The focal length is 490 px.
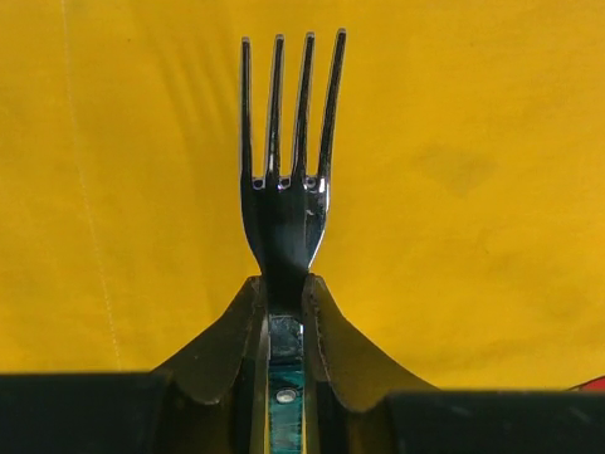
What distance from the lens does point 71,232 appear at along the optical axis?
0.163 meters

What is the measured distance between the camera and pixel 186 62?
0.153m

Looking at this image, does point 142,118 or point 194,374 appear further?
point 142,118

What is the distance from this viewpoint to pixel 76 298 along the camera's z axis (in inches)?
6.69

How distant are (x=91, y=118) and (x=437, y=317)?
0.475 ft

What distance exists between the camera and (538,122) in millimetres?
176

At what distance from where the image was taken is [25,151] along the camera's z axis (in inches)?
6.06

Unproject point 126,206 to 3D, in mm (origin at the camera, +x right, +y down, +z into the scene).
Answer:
(-60, -7, 163)

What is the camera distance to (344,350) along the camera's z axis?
9.0 centimetres

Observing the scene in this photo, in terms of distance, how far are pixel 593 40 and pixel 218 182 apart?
13.7 centimetres

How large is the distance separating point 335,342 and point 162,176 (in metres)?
0.095

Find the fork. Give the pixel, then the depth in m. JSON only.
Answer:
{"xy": [282, 223], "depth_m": 0.128}

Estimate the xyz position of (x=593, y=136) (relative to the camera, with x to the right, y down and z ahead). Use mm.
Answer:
(105, -33, 181)

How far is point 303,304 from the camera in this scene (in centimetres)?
12.3

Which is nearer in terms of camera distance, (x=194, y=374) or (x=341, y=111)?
(x=194, y=374)

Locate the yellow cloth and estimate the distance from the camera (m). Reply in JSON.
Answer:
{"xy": [477, 112], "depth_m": 0.172}

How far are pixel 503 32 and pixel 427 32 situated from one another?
0.027m

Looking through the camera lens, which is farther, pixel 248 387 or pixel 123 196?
pixel 123 196

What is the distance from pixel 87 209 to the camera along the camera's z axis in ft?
0.531
